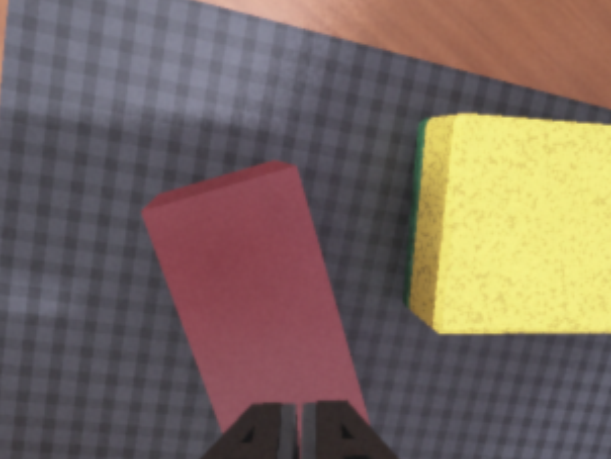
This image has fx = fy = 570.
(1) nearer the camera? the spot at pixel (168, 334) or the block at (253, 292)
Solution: The block at (253, 292).
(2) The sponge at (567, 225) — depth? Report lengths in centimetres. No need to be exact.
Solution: Roughly 16 cm.
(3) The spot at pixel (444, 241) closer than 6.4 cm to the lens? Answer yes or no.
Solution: No.
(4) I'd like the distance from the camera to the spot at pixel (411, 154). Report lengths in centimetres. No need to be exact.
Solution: Roughly 18 cm.
